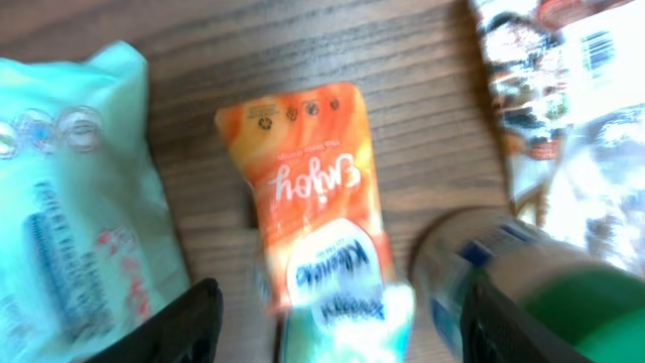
- Of the spot at pixel column 338, row 192 and the spot at pixel column 374, row 51, which sits deeper in the scene?
- Comparing the spot at pixel column 338, row 192 with the spot at pixel column 374, row 51, the object at greater depth is the spot at pixel column 374, row 51.
- Please report the distance between the lens and the spot at pixel column 540, row 250. I need it in mm.
- The camera is separated from the spot at pixel column 540, row 250 by 117 mm.
- closer to camera: the spot at pixel column 228, row 206 or the spot at pixel column 336, row 137?
- From the camera's viewpoint, the closer of the spot at pixel column 228, row 206 and the spot at pixel column 336, row 137 is the spot at pixel column 336, row 137.
- which one is more distant the spot at pixel column 188, row 275 or the spot at pixel column 380, row 252
- Depth comparison of the spot at pixel column 188, row 275 and the spot at pixel column 380, row 252: the farther is the spot at pixel column 188, row 275.
- In the actual world, the spot at pixel column 380, row 252 is how far from the spot at pixel column 374, row 51 (mm)?
- distance from the spot at pixel column 380, row 252 to the spot at pixel column 374, row 51 is roughly 83 mm
